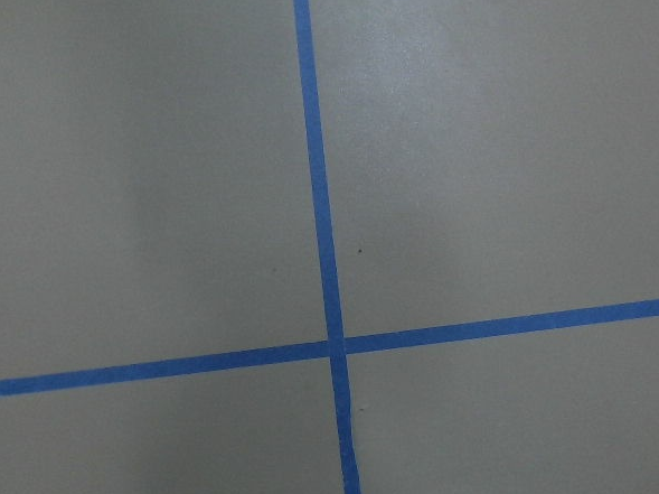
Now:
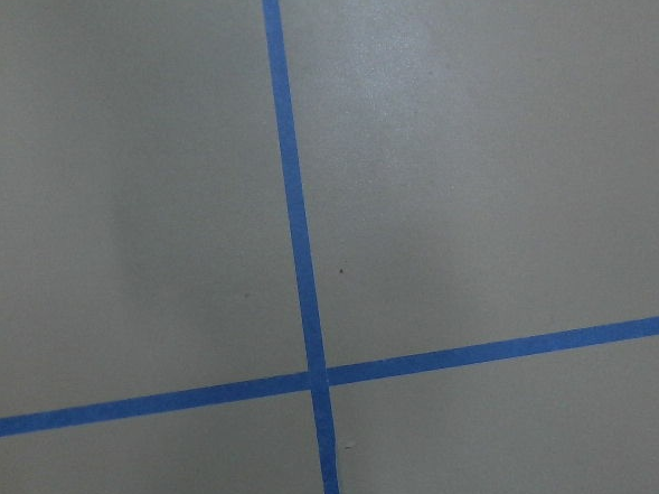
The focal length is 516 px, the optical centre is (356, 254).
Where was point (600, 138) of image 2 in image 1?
[601, 135]
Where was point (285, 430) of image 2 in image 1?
[306, 393]
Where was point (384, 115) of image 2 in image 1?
[402, 109]
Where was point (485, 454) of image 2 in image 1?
[485, 419]
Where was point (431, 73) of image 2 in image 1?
[447, 71]
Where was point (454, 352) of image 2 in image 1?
[461, 327]
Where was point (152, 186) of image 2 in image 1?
[190, 169]
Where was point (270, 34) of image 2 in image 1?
[299, 31]
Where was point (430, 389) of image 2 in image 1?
[437, 359]
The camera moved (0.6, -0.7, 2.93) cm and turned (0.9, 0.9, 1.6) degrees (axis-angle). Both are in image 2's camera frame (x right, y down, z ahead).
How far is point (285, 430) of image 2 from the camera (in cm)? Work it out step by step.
Match in image 1: (306, 393)
Lens distortion: small
With the camera's turn undone = (306, 393) rotated by (-0.9, -0.9, -1.6) degrees = (302, 403)
Disparity in y = 403 − 430 = -27 px
Pixels from centre = 403 − 254 = 149 px
Depth = (focal length × move down − pixels from centre × move ahead) / disparity = (516 × (-0.7) − 149 × 2.93) / (-27) = (-361.2 − 436.57) / (-27) = -797.77 / (-27) = 29.5 cm
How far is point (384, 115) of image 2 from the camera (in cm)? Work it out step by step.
Match in image 1: (402, 109)
Lens distortion: small
With the camera's turn undone = (402, 109) rotated by (-0.9, -0.9, -1.6) degrees = (390, 117)
Disparity in x = 390 − 384 = 6 px, too small to triangulate
Depth by eye ≈ 31.0 cm
